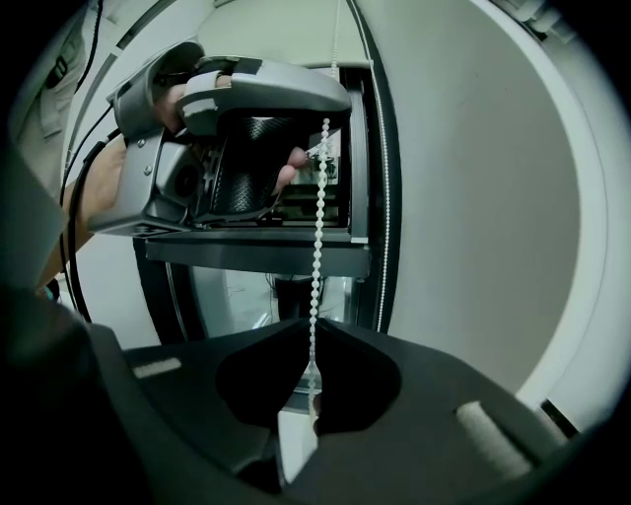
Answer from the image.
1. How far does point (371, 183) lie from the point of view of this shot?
270mm
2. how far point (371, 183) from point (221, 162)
264mm
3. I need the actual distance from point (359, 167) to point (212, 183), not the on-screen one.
260mm
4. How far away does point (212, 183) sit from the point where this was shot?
83mm
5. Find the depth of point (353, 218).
274mm
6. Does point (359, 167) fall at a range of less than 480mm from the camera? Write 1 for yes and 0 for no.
1
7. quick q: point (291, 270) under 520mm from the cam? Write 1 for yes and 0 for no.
1
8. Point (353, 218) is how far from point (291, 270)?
167mm
